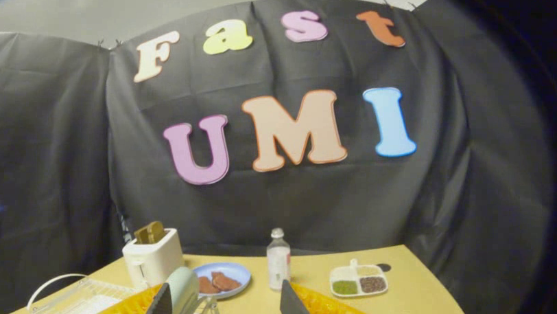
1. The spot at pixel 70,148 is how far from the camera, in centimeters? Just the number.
68.1
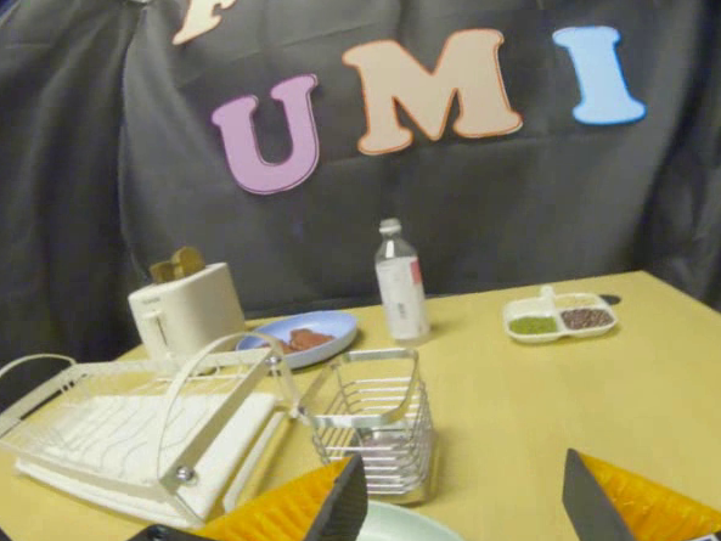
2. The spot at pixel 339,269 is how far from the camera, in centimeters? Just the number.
97.8
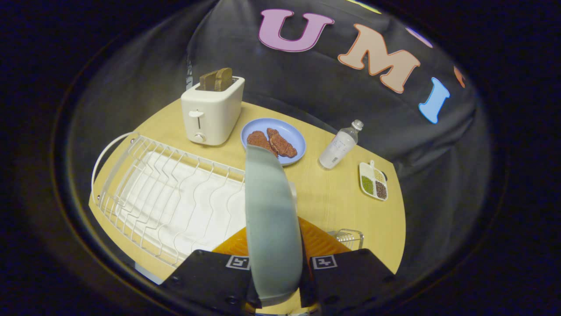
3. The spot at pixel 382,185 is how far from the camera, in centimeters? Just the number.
46.7
